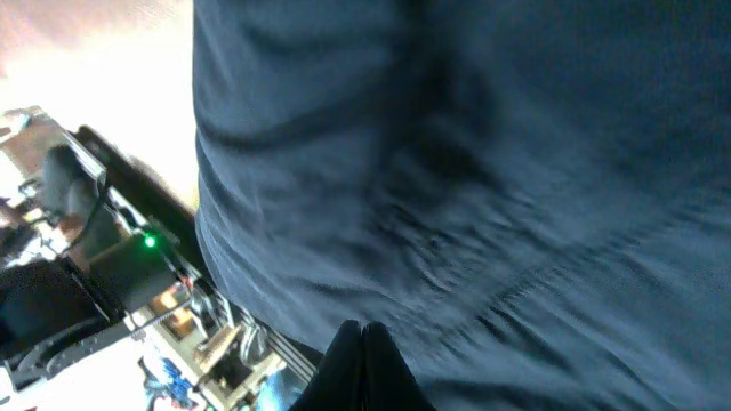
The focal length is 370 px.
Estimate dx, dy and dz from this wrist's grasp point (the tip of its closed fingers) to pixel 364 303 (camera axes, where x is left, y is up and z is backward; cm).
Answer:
(-0.1, -0.3, -4.9)

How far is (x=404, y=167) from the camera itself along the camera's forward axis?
0.377ft

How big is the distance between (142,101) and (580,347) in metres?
0.31

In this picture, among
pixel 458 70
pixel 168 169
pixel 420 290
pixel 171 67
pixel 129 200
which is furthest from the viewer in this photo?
pixel 129 200

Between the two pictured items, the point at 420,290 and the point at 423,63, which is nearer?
the point at 423,63

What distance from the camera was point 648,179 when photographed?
87 mm

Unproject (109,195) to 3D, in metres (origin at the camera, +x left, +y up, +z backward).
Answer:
(0.264, 0.009, -0.383)

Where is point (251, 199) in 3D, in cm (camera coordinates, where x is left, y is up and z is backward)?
(4.2, 0.2, -13.9)

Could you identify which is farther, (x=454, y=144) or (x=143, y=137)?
(x=143, y=137)

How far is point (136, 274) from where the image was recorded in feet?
1.08

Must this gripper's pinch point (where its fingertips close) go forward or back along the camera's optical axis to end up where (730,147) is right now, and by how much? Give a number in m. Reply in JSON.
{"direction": "back", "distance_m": 0.019}

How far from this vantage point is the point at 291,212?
134 millimetres

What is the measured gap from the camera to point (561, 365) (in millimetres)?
123

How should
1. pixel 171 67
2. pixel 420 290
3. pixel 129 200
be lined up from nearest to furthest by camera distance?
pixel 420 290 < pixel 171 67 < pixel 129 200

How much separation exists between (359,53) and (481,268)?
75 millimetres

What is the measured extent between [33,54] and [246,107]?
1.479 ft

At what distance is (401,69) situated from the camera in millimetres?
101

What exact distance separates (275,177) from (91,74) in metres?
0.30

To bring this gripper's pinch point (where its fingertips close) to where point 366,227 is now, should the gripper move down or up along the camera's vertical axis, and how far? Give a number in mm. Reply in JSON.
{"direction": "up", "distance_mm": 27}

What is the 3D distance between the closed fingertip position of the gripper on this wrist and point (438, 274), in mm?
42

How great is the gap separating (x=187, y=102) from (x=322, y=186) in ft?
0.50

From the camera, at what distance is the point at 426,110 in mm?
105

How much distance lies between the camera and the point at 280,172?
0.13 metres

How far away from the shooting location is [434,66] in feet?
0.32

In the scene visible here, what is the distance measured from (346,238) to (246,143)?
0.05 meters

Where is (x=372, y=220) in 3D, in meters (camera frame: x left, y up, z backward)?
(-0.004, -0.006, -0.127)
